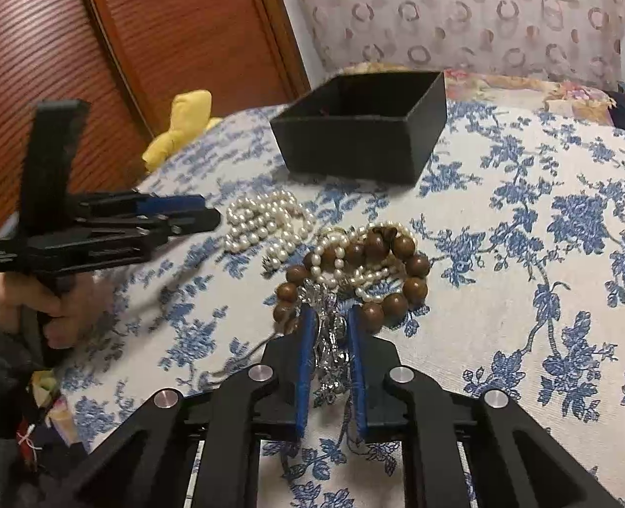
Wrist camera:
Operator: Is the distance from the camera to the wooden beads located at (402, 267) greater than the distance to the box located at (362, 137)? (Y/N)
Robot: N.
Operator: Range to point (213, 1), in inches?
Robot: 32.2
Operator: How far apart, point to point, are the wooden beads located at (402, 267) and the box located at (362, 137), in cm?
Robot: 10.5
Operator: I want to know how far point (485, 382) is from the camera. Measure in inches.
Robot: 4.6
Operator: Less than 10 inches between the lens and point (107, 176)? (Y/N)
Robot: N.
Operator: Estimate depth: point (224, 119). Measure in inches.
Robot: 19.9
